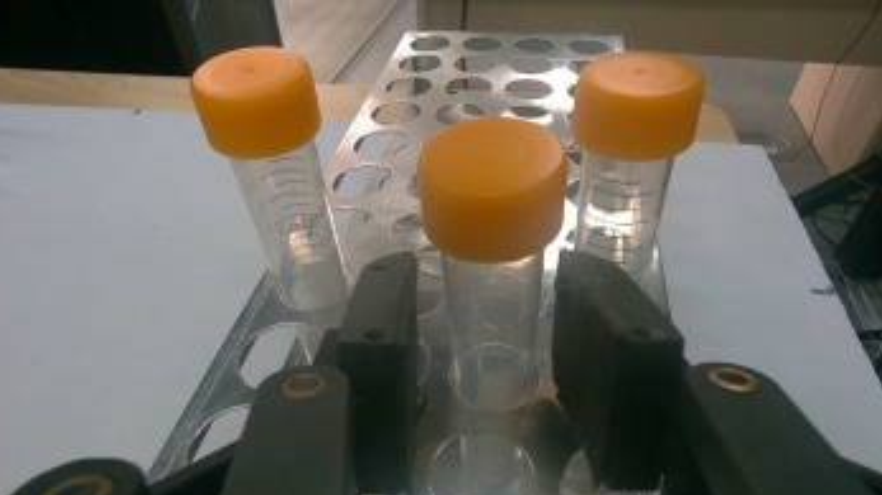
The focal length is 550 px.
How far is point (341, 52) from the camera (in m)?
2.24
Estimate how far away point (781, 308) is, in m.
0.23
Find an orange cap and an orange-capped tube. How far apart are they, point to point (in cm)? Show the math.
Orange cap: pixel (255, 90), depth ≈ 9.1 cm
Orange-capped tube: pixel (494, 158), depth ≈ 7.3 cm
Difference across the image ≈ 4.1 cm
Depth difference = 9.1 − 7.3 = 1.8 cm
Distance = √(difference across the image² + depth difference²) = √(4.1² + 1.8²) = 4.5 cm
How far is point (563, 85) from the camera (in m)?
0.22
